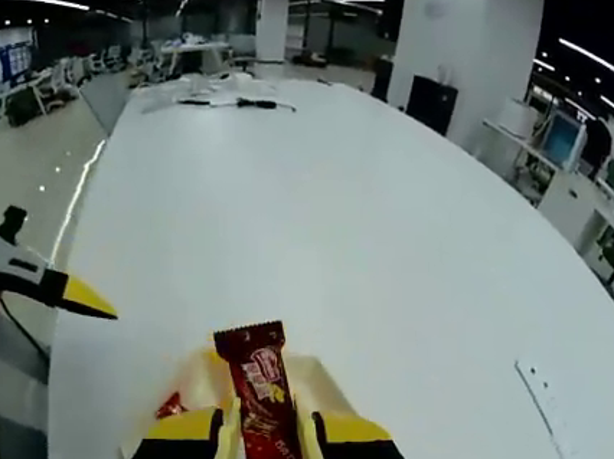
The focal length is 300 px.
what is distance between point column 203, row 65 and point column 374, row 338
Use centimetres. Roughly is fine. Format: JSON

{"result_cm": 546}

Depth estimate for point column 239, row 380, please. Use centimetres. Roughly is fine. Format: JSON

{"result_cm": 13}

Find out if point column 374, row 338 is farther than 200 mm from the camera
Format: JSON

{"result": true}

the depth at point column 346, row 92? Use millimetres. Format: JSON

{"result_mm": 1473}

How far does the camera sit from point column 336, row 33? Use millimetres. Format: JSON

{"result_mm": 5196}

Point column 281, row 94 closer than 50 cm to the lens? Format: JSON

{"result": false}

